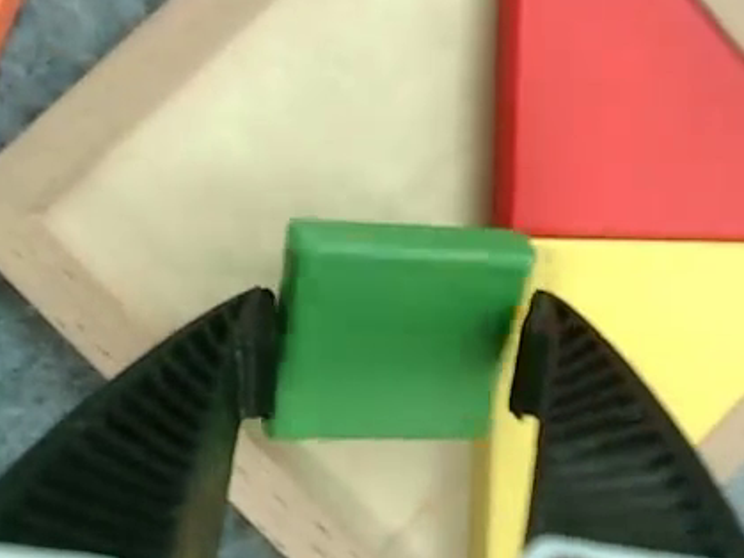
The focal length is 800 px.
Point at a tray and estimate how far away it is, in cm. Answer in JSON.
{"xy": [18, 207], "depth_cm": 12.0}
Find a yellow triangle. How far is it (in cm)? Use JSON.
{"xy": [689, 317], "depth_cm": 13.5}
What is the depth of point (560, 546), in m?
0.074
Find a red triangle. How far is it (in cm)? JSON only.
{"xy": [620, 93], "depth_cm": 13.1}
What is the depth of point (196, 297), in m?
0.129
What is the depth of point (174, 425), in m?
0.093
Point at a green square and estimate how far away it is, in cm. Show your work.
Pixel: (395, 317)
Edges: (285, 328), (505, 339)
Size in pixels = √((505 - 285)² + (339 - 328)²) = 220 px
True size ≈ 3.2 cm
Depth = focal length · true size / size in pixels = 800 · 3.2 / 220 = 11.6 cm
